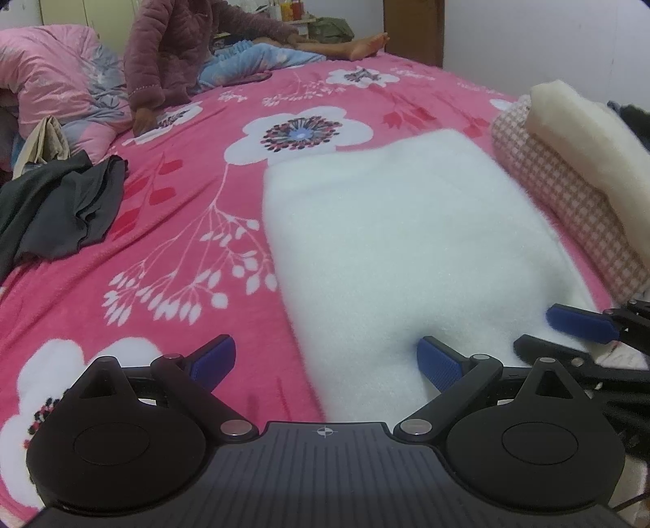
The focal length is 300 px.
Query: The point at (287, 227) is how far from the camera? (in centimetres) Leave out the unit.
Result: 21.2
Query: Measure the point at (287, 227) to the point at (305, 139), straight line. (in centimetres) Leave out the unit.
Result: 29.3
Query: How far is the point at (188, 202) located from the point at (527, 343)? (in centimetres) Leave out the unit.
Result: 38.2
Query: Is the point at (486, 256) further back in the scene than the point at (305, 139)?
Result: No.
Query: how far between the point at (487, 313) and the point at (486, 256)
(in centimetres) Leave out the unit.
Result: 3.9
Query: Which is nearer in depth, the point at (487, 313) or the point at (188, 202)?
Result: point at (487, 313)
